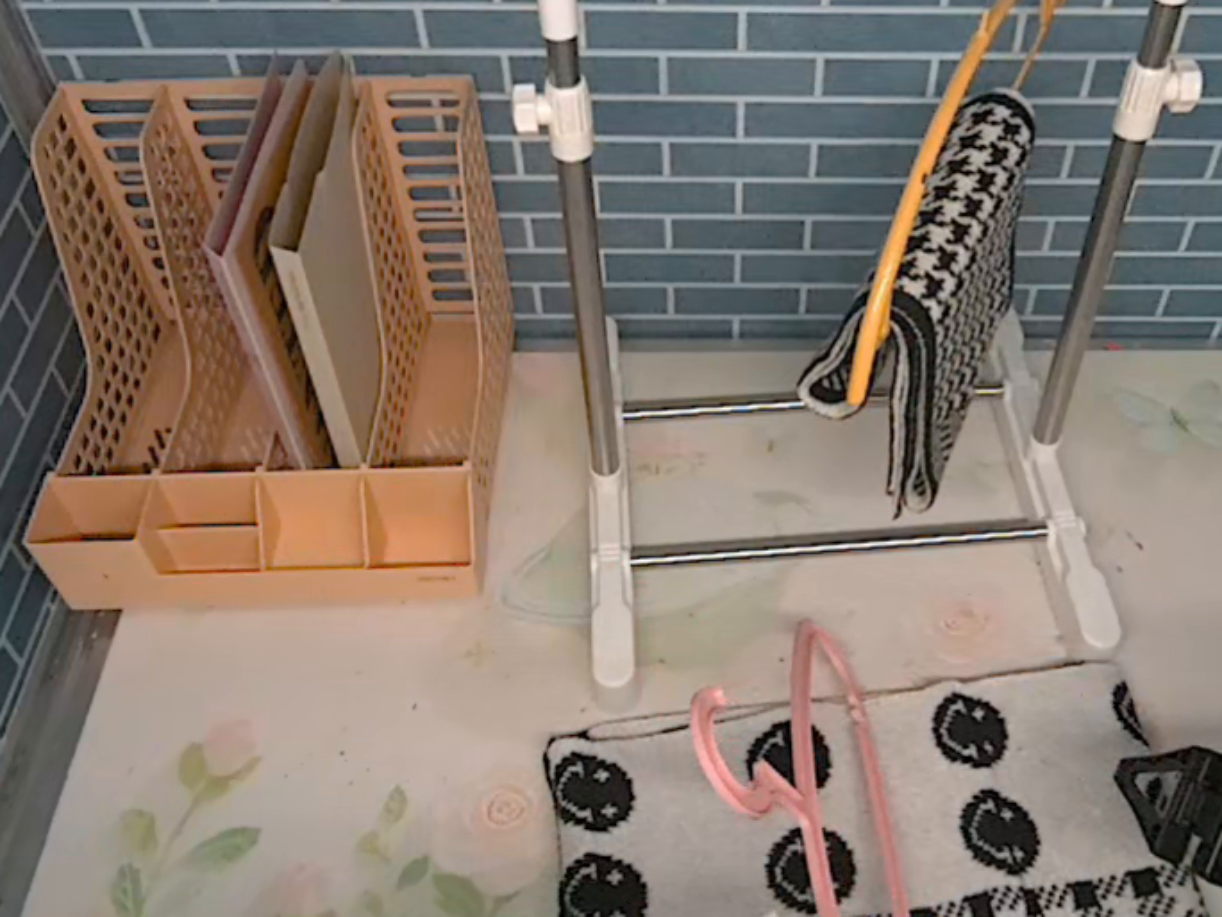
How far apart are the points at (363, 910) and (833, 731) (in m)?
0.348
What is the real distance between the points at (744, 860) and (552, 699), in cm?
19.4
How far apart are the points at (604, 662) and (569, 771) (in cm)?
8.7
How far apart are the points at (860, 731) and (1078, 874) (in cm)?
17.5
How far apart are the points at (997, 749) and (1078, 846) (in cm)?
8.4
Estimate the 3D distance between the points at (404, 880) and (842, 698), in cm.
33.6
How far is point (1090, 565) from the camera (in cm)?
103.6
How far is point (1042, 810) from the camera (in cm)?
92.1
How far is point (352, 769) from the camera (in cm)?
95.6
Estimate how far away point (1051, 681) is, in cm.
97.9
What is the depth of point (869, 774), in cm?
91.4
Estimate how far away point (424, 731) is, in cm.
98.1
